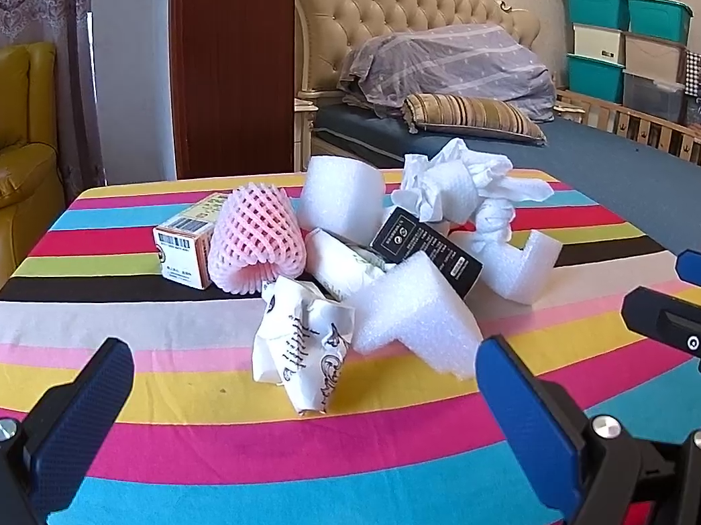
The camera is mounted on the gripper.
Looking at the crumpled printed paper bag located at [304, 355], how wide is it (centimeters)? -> About 5.6cm
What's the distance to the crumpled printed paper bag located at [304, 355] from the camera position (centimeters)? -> About 23.0cm
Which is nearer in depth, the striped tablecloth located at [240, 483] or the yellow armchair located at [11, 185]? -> The striped tablecloth
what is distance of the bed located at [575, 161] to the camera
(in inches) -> About 50.1in
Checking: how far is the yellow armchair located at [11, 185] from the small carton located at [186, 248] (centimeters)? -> About 88.8cm
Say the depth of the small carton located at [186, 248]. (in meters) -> About 0.353m
